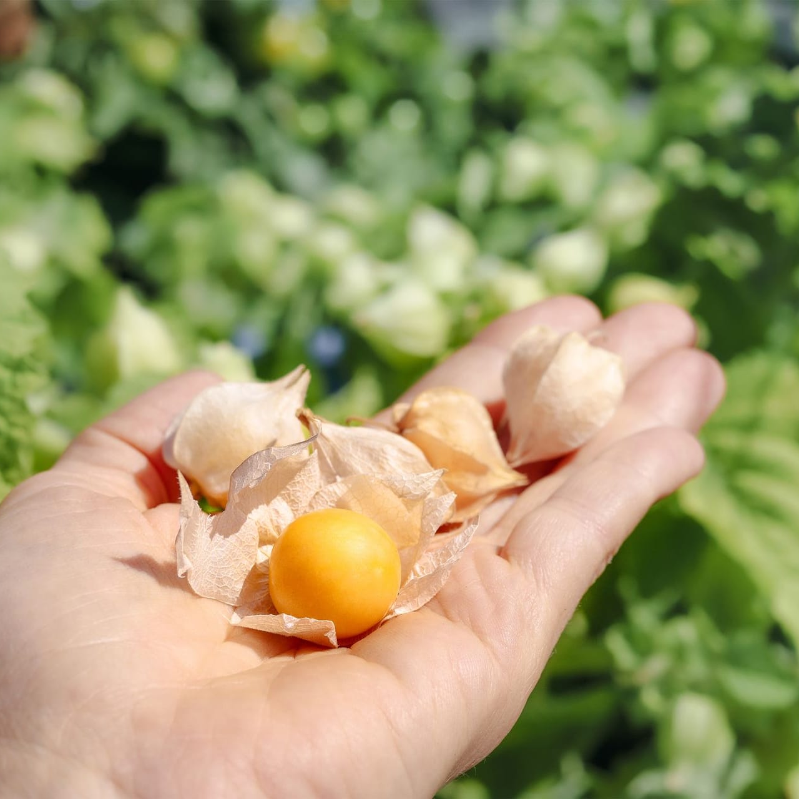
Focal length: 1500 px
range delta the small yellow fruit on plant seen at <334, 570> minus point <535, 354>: -4.2 cm
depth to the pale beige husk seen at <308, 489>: 22.6 cm
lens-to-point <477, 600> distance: 20.7 cm
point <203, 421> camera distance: 22.9 cm
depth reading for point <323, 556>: 20.8 cm
